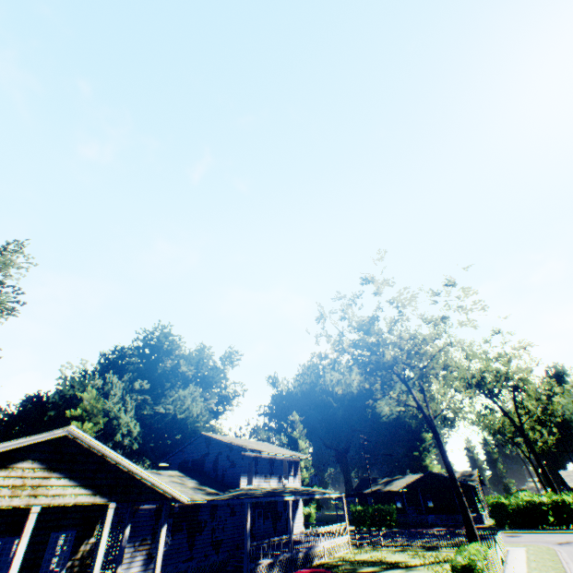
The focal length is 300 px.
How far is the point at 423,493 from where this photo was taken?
161ft

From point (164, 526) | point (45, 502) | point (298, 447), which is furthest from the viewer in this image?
point (298, 447)

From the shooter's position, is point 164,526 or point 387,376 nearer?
point 164,526

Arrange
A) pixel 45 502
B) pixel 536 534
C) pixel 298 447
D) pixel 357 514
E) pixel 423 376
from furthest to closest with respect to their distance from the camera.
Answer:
pixel 298 447 → pixel 357 514 → pixel 536 534 → pixel 423 376 → pixel 45 502

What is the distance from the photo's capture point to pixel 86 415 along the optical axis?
3180 cm

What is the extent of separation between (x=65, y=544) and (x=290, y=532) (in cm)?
1547

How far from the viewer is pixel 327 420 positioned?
70.6 m

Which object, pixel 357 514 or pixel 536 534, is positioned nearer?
pixel 536 534

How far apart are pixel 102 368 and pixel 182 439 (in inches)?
638

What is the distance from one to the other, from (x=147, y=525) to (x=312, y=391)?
6292 cm

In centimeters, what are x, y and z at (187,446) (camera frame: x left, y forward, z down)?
(1046, 3101, 1732)

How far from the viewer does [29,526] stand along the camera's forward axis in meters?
8.89

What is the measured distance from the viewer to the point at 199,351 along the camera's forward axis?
182 feet

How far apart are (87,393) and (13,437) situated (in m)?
16.0

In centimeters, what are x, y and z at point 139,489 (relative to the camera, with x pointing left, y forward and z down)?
(595, 1184, 839)

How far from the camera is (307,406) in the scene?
2943 inches

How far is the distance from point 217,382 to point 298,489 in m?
24.3

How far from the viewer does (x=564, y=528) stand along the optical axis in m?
31.5

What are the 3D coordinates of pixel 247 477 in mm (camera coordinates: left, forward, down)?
(3553, 26856, 17928)

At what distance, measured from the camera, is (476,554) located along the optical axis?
1366cm

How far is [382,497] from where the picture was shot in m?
52.0

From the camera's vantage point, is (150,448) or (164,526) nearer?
(164,526)

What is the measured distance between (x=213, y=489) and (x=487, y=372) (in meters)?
44.8
